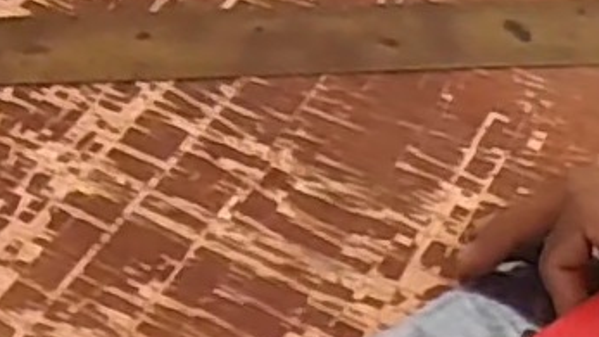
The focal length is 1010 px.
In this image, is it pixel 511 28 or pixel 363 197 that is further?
pixel 511 28

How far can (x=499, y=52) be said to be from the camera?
0.509 m

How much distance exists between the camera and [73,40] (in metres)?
0.524

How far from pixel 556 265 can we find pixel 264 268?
0.125 m

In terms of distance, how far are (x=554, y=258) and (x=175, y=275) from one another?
160mm

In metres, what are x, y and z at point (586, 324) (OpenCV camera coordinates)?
(0.104, 0.056, 0.363)

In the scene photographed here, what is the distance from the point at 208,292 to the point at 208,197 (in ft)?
0.166

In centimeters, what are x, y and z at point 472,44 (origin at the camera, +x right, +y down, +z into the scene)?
(8.8, -6.4, 51.2)

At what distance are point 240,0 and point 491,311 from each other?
0.738 ft

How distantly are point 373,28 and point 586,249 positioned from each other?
0.197 m

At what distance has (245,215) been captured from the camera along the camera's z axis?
453 millimetres

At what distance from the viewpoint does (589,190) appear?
38.1cm

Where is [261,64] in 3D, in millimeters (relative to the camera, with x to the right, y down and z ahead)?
(-19, -52, 510)

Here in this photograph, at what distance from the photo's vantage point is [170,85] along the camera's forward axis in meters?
0.504

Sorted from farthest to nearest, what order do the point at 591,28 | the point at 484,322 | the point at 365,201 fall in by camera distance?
1. the point at 591,28
2. the point at 365,201
3. the point at 484,322

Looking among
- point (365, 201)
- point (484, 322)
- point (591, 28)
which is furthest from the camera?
point (591, 28)

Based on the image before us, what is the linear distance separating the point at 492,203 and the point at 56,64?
229 mm

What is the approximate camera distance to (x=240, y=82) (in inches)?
19.79

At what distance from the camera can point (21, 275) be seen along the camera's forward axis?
0.437m

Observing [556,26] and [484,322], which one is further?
[556,26]

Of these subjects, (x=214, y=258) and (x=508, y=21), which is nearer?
(x=214, y=258)

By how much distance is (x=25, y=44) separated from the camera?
52.7 centimetres

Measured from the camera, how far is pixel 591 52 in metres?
0.506
